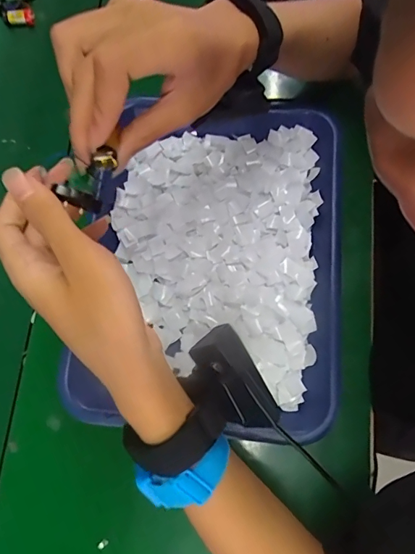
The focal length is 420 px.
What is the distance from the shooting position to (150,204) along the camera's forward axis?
44.3cm

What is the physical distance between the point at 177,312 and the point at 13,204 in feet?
0.645

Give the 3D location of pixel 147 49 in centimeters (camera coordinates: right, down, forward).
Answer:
(-3.1, -11.6, 21.3)

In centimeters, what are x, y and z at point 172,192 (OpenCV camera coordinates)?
(-3.7, -9.0, 44.5)

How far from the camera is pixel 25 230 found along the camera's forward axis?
0.269m

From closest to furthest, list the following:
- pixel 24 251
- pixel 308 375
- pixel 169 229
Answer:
pixel 24 251 < pixel 308 375 < pixel 169 229

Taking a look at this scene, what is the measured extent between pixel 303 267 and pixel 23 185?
276 mm

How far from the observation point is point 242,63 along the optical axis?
0.288 m

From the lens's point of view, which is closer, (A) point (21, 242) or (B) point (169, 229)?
(A) point (21, 242)

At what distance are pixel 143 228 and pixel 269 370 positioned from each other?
0.629ft

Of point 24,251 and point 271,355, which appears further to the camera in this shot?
point 271,355

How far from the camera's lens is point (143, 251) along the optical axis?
1.413 feet

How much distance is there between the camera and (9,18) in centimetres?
53.1

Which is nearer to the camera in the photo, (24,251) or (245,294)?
(24,251)

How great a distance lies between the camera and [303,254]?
420 mm

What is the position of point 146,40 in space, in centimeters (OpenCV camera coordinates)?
(-3.1, -12.1, 21.4)

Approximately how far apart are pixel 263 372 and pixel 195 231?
156mm

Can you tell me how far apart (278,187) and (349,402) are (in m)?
0.227

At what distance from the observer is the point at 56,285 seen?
22.4 centimetres

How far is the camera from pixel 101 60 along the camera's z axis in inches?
8.10

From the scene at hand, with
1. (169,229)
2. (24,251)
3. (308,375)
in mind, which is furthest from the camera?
(169,229)

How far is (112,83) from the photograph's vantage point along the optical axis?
21.1 cm

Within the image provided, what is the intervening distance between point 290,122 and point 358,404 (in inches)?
11.68
